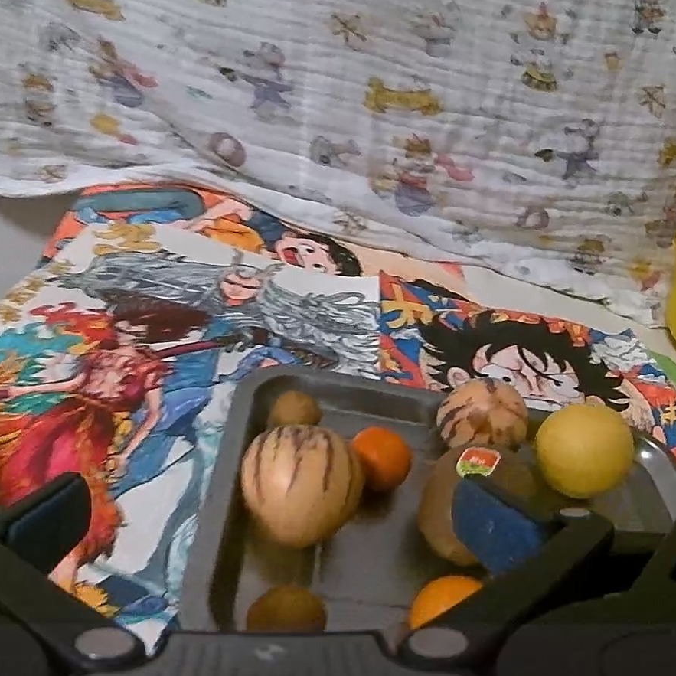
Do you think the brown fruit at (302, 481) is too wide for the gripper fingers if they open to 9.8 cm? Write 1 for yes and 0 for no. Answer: 0
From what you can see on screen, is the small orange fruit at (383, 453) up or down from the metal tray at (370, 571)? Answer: up
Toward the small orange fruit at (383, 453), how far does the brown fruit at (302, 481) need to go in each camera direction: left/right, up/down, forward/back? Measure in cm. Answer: right by 4.3, then up by 0.1, then forward by 5.1
